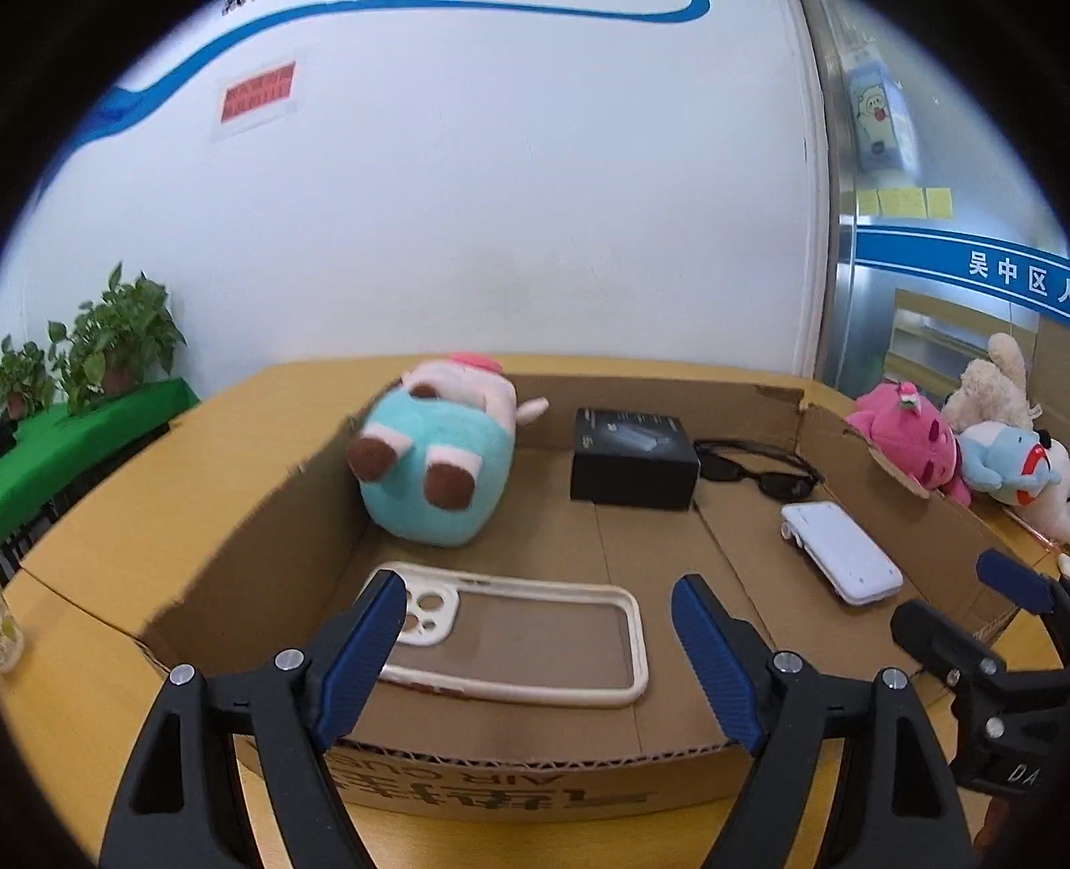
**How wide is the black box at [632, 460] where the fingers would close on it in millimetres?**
97 millimetres

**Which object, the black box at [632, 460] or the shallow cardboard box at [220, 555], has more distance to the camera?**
the black box

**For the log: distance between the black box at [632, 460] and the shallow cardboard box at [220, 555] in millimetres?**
269 millimetres

